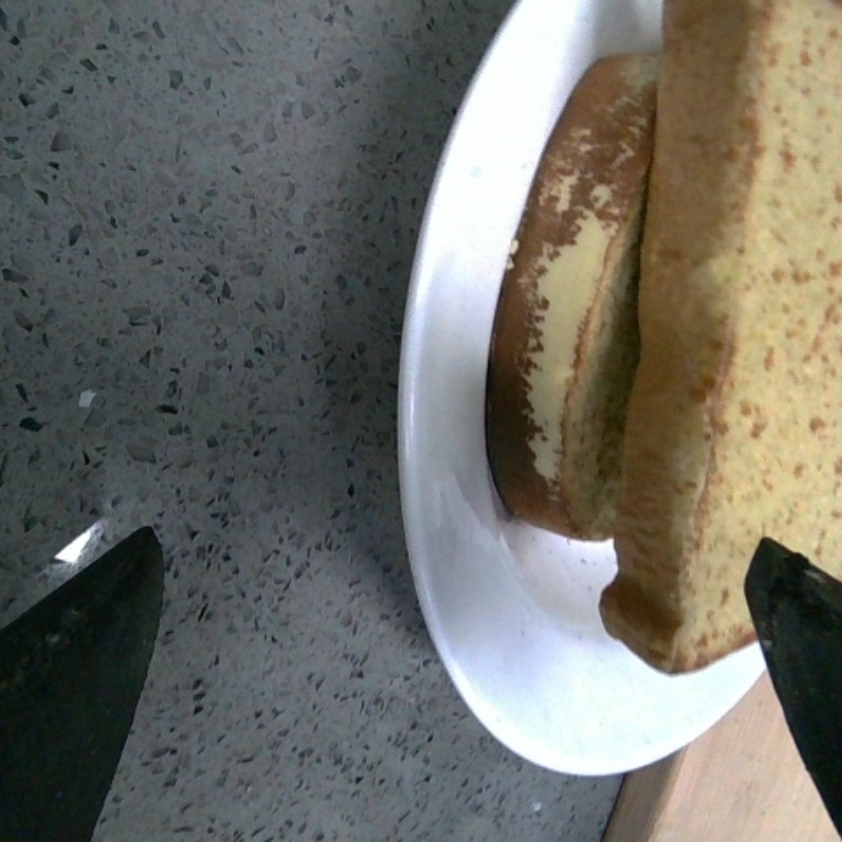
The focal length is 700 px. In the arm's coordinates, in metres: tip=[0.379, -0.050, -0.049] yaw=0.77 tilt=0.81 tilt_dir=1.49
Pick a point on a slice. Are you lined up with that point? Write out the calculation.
Slice: at (565, 325)
Going straight down, the gripper lands at: (399, 544)
Gap right in the picture ≈ 0.028 m
Gap up in the picture ≈ 0.037 m
Picture right, in the arm's axes = (cos(yaw), sin(yaw)) = (cos(0.77), sin(0.77)) = (0.718, 0.696)
Picture up, in the arm's axes = (-sin(yaw), cos(yaw)) = (-0.696, 0.718)
Move = gap right × picture right + gap up × picture up = 0.028 × (0.718, 0.696) + 0.037 × (-0.696, 0.718) = (-0.006, 0.046) m
Target = tip + move = (0.379, -0.050) + (-0.006, 0.046) = (0.373, -0.004) m
Distance to move = √((-0.006)² + 0.046²) = 0.046 m
Lined up (within 0.02 m)? 0.046 ≥ 0.02, so no
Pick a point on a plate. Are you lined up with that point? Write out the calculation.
Plate: at (506, 588)
Going straight down, the gripper lands at: (399, 544)
Gap right in the picture ≈ 0.035 m
Gap up in the picture ≈ -0.014 m
Picture right, in the arm's axes = (cos(yaw), sin(yaw)) = (cos(0.77), sin(0.77)) = (0.718, 0.696)
Picture up, in the arm's axes = (-sin(yaw), cos(yaw)) = (-0.696, 0.718)
Move = gap right × picture right + gap up × picture up = 0.035 × (0.718, 0.696) + (-0.014) × (-0.696, 0.718) = (0.035, 0.014) m
Target = tip + move = (0.379, -0.050) + (0.035, 0.014) = (0.414, -0.036) m
Distance to move = √(0.035² + 0.014²) = 0.038 m
Lined up (within 0.02 m)? 0.038 ≥ 0.02, so no
